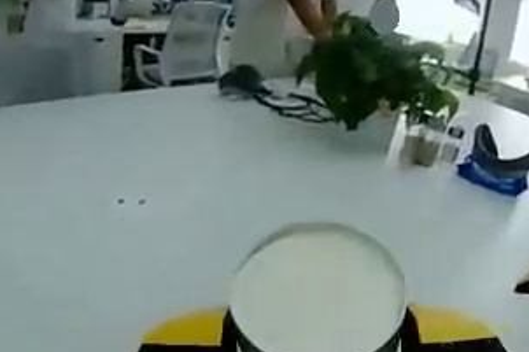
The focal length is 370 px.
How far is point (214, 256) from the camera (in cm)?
44.5
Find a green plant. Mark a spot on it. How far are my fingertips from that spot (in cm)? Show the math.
Where the fingertips would meet: at (307, 277), depth ≈ 12.4 cm
Green plant: at (363, 70), depth ≈ 77.6 cm
Ahead = object depth - fingertip depth = 77.6 - 12.4 = 65.2 cm
Right of the fingertips ≈ 10.6 cm
Down from the fingertips ≈ -18.6 cm
Straight-line distance = √(ahead² + right² + down²) = √(65.2² + 10.6² + (-18.6)²) = 68.6 cm
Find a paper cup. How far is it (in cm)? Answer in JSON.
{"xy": [316, 303], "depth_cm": 9.1}
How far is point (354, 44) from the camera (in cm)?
80.9
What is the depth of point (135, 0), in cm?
337.4
